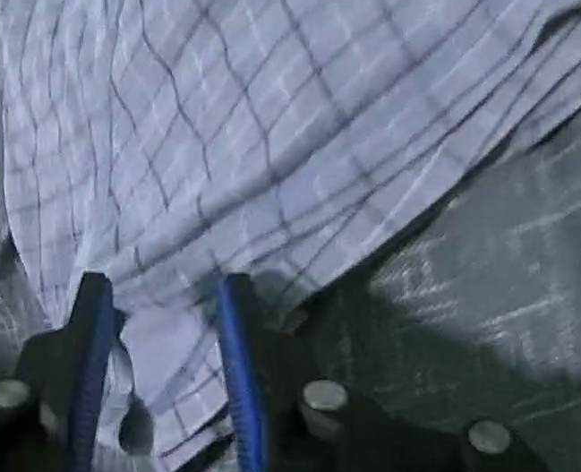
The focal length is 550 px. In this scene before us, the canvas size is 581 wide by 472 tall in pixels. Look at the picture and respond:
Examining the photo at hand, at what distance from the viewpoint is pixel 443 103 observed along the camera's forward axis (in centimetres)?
11.8

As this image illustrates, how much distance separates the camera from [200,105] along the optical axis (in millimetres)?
145

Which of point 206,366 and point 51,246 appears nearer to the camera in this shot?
point 206,366

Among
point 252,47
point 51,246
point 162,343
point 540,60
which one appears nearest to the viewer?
point 540,60

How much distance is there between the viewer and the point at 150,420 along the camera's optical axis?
16.3cm

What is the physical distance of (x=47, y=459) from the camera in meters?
0.071

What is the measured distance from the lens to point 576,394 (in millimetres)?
104

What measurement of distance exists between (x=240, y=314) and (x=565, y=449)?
0.078 m

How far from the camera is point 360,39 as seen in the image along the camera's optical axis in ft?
0.411

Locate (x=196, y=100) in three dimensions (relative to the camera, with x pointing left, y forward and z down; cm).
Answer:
(2.5, 14.6, -3.7)

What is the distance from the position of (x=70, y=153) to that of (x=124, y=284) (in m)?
0.057

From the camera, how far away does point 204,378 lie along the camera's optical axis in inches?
5.99

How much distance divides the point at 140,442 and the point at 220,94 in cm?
11.2

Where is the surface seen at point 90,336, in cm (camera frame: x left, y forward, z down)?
(3.7, 9.9, 2.0)

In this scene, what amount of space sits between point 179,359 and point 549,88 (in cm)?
12.1

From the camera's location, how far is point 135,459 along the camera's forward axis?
0.171 m

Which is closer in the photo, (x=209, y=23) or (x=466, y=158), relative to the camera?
(x=466, y=158)

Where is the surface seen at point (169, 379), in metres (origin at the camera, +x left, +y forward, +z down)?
(0.034, 0.160, 0.043)

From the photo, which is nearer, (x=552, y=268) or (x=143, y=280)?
(x=552, y=268)

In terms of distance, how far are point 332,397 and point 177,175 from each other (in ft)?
0.273

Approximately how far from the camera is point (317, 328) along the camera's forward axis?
14.1 centimetres

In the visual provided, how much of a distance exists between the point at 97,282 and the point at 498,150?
0.094 m

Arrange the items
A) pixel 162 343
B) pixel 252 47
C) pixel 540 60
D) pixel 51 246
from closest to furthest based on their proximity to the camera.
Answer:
1. pixel 540 60
2. pixel 252 47
3. pixel 162 343
4. pixel 51 246
